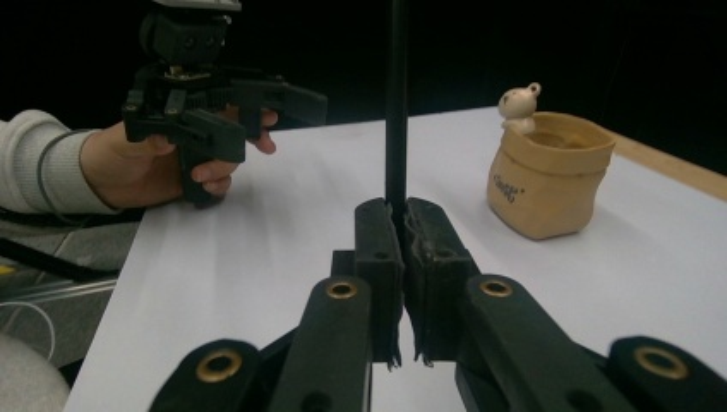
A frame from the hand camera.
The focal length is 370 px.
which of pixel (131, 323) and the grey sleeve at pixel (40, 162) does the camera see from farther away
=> My answer is the grey sleeve at pixel (40, 162).
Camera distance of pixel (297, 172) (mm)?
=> Approximately 393 millimetres.
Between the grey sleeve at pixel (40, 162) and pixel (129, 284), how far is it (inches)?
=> Around 5.2 inches.
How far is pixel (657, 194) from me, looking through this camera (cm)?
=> I'd say 34.5 centimetres.
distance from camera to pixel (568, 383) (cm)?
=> Its depth is about 4.3 centimetres.
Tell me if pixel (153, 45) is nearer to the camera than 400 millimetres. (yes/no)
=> yes
